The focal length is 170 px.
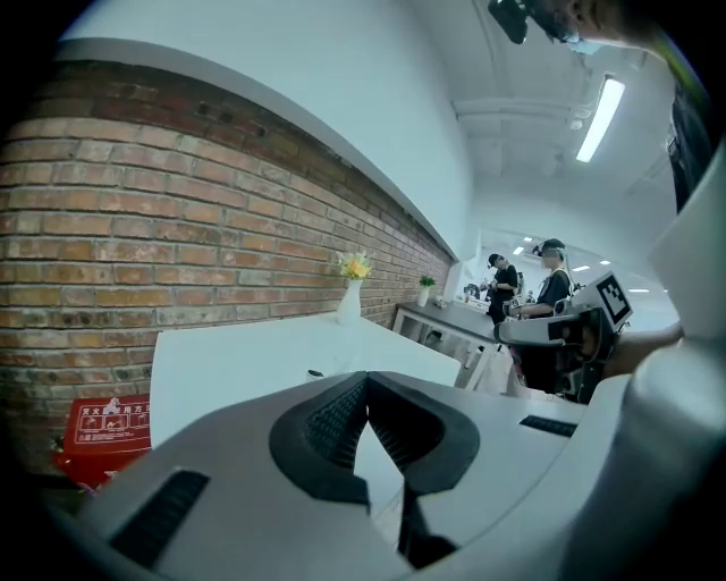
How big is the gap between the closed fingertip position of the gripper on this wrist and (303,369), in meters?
0.347

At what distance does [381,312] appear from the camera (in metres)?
1.200

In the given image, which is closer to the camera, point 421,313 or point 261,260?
point 261,260

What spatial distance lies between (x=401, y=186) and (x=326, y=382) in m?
0.885

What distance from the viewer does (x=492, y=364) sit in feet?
7.137

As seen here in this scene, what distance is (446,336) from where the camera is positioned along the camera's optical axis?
272.3 centimetres

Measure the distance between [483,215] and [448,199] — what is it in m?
1.477

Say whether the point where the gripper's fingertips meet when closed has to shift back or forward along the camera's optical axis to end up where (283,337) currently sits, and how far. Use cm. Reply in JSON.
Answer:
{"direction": "forward", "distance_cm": 38.6}

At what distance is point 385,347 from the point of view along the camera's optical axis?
0.587 metres

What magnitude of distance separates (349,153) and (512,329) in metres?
0.695

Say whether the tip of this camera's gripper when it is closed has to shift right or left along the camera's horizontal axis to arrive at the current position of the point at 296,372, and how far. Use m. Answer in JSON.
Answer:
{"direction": "left", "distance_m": 0.166}

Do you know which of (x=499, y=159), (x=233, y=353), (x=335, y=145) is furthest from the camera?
(x=499, y=159)

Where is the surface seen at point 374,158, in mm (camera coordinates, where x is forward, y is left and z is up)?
(570, -44, 515)

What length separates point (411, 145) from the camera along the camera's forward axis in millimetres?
722

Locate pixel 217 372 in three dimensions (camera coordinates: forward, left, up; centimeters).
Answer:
(28.3, 31.8, -18.0)

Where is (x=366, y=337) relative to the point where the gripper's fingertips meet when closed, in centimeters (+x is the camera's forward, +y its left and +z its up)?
(52.7, -0.5, -12.7)

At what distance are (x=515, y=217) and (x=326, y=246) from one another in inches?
115.26

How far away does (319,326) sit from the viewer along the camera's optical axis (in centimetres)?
63.6

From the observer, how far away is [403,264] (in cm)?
125.7

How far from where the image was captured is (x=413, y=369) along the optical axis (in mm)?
477

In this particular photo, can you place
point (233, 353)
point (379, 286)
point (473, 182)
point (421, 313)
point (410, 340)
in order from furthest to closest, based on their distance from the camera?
point (473, 182) → point (421, 313) → point (379, 286) → point (410, 340) → point (233, 353)

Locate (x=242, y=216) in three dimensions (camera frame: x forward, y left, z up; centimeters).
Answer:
(41.3, 35.2, 21.5)

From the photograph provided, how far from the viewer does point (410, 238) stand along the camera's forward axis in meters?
1.238

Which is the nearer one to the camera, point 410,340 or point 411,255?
point 410,340

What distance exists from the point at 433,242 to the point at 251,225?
1.636 m

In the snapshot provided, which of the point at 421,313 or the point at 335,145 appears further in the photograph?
the point at 421,313

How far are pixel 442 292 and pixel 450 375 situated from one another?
2302 millimetres
